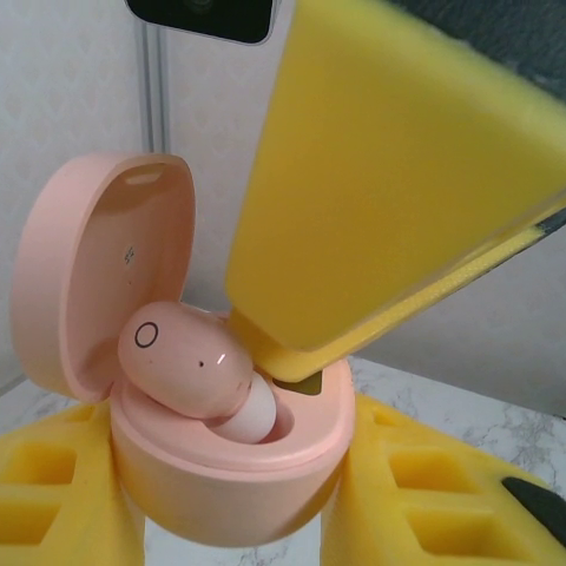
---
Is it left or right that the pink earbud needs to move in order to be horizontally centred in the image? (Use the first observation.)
right
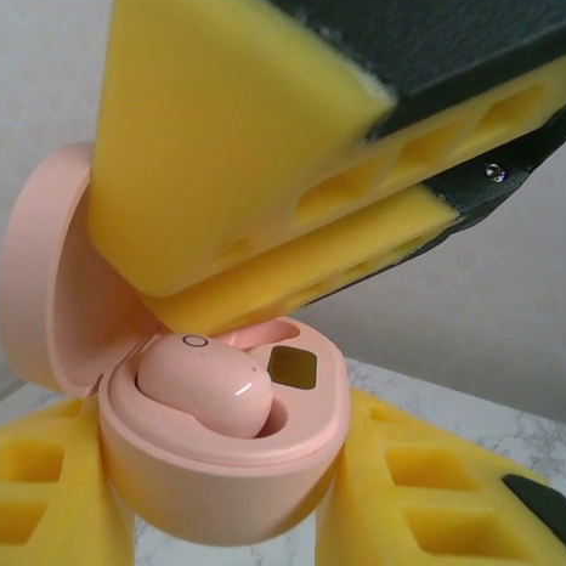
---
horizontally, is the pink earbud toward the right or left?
left
